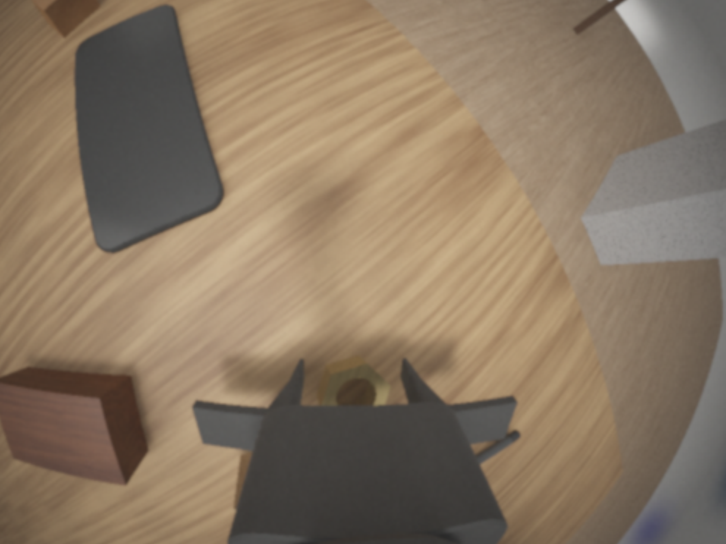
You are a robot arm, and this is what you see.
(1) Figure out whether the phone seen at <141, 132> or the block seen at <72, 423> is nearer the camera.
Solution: The block.
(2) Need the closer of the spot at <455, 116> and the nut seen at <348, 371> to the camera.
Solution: The nut seen at <348, 371>.
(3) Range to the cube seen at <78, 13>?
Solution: Approx. 101mm.
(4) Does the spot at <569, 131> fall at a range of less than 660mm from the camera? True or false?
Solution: False.
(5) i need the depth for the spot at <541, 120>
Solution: Approx. 1191mm.
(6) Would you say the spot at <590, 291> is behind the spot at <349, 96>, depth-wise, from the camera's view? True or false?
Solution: True.
